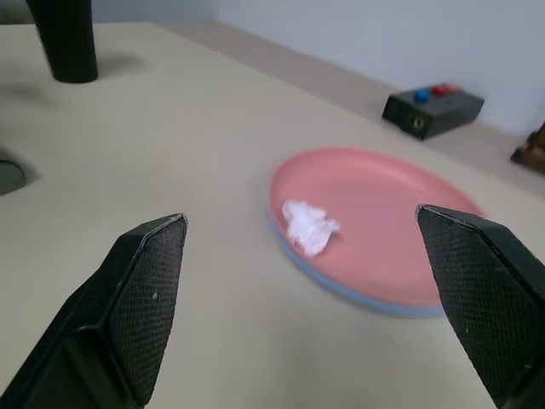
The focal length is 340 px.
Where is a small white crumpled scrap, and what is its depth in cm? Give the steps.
Pixel: (306, 227)
Endpoints: (283, 204), (327, 243)
Size in the image = sqrt((327 - 283)**2 + (243 - 204)**2) = 59 px
Actual size ~ 5.2 cm
Distance from the camera = focal length * actual size / size in the image = 340 * 5.2 / 59 = 30.0 cm
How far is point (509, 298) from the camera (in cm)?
6.3
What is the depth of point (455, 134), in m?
0.55
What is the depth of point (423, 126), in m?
0.49
